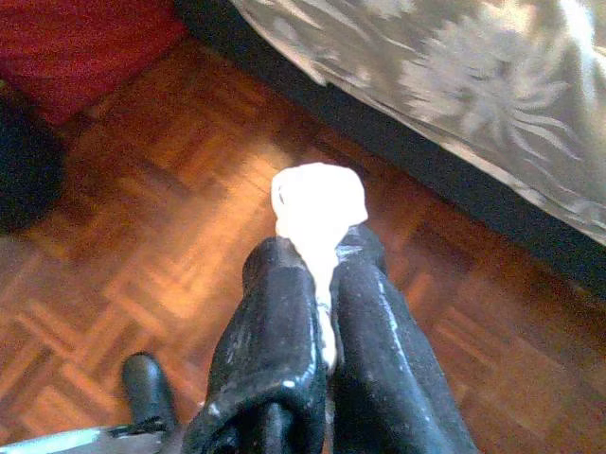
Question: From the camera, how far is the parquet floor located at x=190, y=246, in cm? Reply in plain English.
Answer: The distance between the lens and the parquet floor located at x=190, y=246 is 70.7 centimeters.

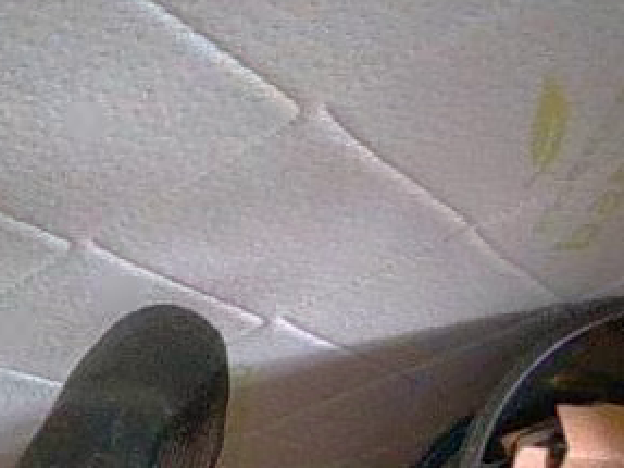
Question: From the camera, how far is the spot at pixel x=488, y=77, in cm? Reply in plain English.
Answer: The distance between the lens and the spot at pixel x=488, y=77 is 28.1 centimeters.

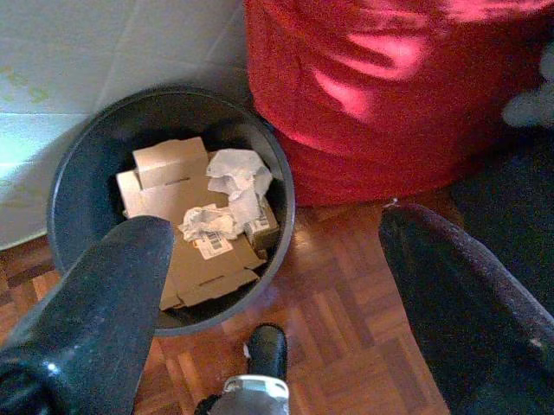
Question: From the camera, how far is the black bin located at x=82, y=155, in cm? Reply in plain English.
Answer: The distance between the lens and the black bin located at x=82, y=155 is 43.1 centimeters.

